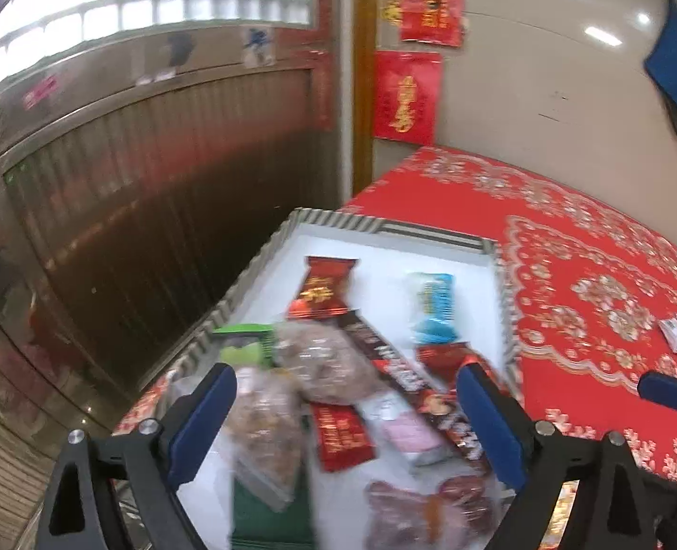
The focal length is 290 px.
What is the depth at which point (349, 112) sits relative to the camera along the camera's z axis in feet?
2.17

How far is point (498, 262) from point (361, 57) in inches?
25.21

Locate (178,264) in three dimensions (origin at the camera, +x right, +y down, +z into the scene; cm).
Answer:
(-26.2, -1.8, 42.7)

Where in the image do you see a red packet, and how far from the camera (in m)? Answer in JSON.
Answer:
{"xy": [323, 287], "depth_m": 0.240}

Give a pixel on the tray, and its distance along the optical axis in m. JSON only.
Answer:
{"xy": [504, 299], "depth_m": 0.221}

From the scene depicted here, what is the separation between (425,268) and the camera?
0.965 ft

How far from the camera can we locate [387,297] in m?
0.26

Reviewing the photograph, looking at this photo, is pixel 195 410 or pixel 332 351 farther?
pixel 332 351

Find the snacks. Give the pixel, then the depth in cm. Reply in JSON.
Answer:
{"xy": [349, 370], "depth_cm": 16.9}

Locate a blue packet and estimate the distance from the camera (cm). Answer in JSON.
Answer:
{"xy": [432, 308], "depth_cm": 22.1}

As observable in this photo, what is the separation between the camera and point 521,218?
39.3 cm

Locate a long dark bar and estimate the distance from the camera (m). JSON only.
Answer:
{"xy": [411, 380], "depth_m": 0.171}

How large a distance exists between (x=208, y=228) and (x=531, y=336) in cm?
48.9

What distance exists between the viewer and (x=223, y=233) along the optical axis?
500 mm

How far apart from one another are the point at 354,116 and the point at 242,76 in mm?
357

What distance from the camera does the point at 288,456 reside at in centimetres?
14.1

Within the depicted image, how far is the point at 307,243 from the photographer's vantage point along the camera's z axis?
326mm

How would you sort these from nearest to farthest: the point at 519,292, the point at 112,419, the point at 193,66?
the point at 519,292 < the point at 193,66 < the point at 112,419

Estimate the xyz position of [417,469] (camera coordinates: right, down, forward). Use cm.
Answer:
(4.9, 12.3, 15.0)

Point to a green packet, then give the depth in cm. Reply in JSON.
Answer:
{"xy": [269, 517], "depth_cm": 12.1}

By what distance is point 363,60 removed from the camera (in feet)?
1.95

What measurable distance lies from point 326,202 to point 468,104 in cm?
47.2

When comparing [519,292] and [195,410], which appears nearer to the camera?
[195,410]
